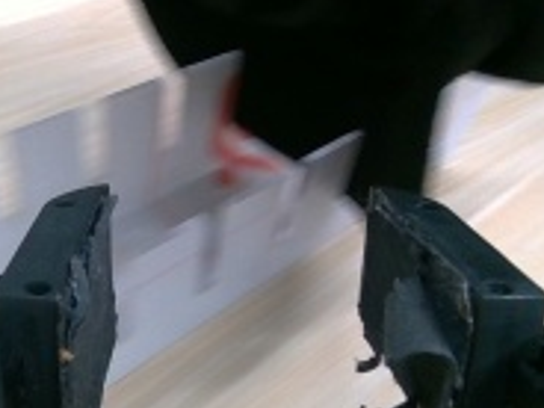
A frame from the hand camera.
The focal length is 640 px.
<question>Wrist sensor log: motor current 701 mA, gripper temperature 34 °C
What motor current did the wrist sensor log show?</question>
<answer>701 mA</answer>
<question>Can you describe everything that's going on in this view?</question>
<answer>Two dark, worn gripper fingers reach in from the lower left and lower right over a light wood-grain surface. Between and beyond them is a blurry white or pale grey object with slots along it, with something red near its middle. A large black shape fills much of the top of the view.</answer>
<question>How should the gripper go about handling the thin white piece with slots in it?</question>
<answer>Grip it gently by an edge and avoid squeezing hard, since it looks thin and could bend.</answer>
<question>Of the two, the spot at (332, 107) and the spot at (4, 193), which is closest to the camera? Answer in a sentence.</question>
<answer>The spot at (4, 193) sits closer.</answer>
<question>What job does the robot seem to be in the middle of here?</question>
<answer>Possibly reaching for something near a white slotted object</answer>
